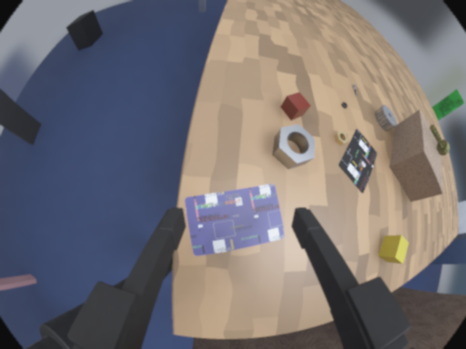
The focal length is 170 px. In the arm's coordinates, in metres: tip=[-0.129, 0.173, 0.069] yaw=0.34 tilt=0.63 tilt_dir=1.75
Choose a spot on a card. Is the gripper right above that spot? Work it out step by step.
Card: pixel (234, 219)
Spot straight below the gripper: (232, 219)
Offset right in the image ≈ 0.001 m
Offset up in the image ≈ 0.000 m
Image right, in the arm's axes = (cos(yaw), sin(yaw)) = (cos(0.34), sin(0.34)) = (0.943, 0.333)
Image up, in the arm's axes = (-sin(yaw), cos(yaw)) = (-0.333, 0.943)
Move = offset right × image right + offset up × image up = 0.001 × (0.943, 0.333) + 0.000 × (-0.333, 0.943) = (0.001, 0.000) m
Target = tip + move = (-0.129, 0.173) + (0.001, 0.000) = (-0.128, 0.173) m
Length of the move = √(0.001² + 0.000²) = 0.001 m
Lined up (within 0.02 m)? 0.001 < 0.02, so yes
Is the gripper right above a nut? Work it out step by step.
Nut: pixel (301, 143)
Spot straight below the gripper: (232, 219)
Offset right in the image ≈ 0.073 m
Offset up in the image ≈ 0.076 m
Image right, in the arm's axes = (cos(yaw), sin(yaw)) = (cos(0.34), sin(0.34)) = (0.943, 0.333)
Image up, in the arm's axes = (-sin(yaw), cos(yaw)) = (-0.333, 0.943)
Move = offset right × image right + offset up × image up = 0.073 × (0.943, 0.333) + 0.076 × (-0.333, 0.943) = (0.044, 0.096) m
Target = tip + move = (-0.129, 0.173) + (0.044, 0.096) = (-0.085, 0.269) m
Length of the move = √(0.044² + 0.096²) = 0.106 m
Lined up (within 0.02 m)? 0.106 ≥ 0.02, so no
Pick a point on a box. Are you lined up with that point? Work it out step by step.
Box: pixel (414, 159)
Spot straight below the gripper: (232, 219)
Offset right in the image ≈ 0.259 m
Offset up in the image ≈ 0.059 m
Image right, in the arm's axes = (cos(yaw), sin(yaw)) = (cos(0.34), sin(0.34)) = (0.943, 0.333)
Image up, in the arm's axes = (-sin(yaw), cos(yaw)) = (-0.333, 0.943)
Move = offset right × image right + offset up × image up = 0.259 × (0.943, 0.333) + 0.059 × (-0.333, 0.943) = (0.225, 0.142) m
Target = tip + move = (-0.129, 0.173) + (0.225, 0.142) = (0.096, 0.315) m
Length of the move = √(0.225² + 0.142²) = 0.266 m
Lined up (within 0.02 m)? 0.266 ≥ 0.02, so no
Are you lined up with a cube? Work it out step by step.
Cube: pixel (295, 105)
Spot straight below the gripper: (232, 219)
Offset right in the image ≈ 0.065 m
Offset up in the image ≈ 0.115 m
Image right, in the arm's axes = (cos(yaw), sin(yaw)) = (cos(0.34), sin(0.34)) = (0.943, 0.333)
Image up, in the arm's axes = (-sin(yaw), cos(yaw)) = (-0.333, 0.943)
Move = offset right × image right + offset up × image up = 0.065 × (0.943, 0.333) + 0.115 × (-0.333, 0.943) = (0.023, 0.130) m
Target = tip + move = (-0.129, 0.173) + (0.023, 0.130) = (-0.106, 0.303) m
Length of the move = √(0.023² + 0.130²) = 0.132 m
Lined up (within 0.02 m)? 0.132 ≥ 0.02, so no
